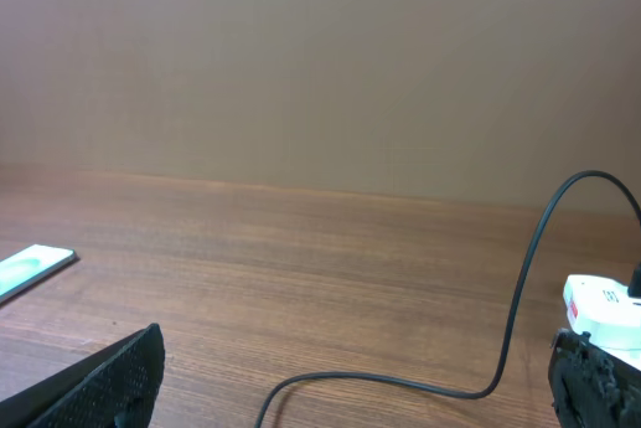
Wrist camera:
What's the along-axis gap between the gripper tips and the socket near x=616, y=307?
17.7 centimeters.
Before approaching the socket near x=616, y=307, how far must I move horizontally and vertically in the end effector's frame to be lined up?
Right by 19.8 centimeters / down by 12.9 centimeters.
